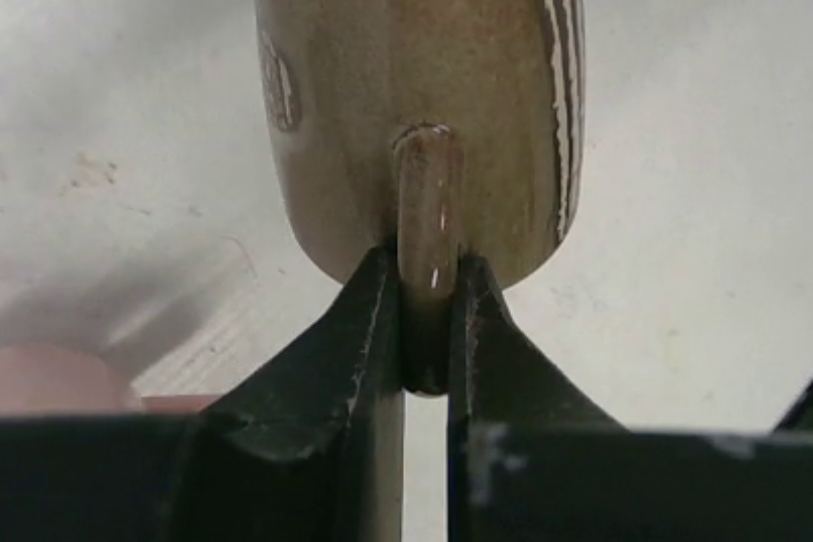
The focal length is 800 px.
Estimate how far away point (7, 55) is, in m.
0.259
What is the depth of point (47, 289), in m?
0.271
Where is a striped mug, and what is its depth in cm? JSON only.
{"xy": [414, 27], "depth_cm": 12.1}
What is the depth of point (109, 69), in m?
0.274
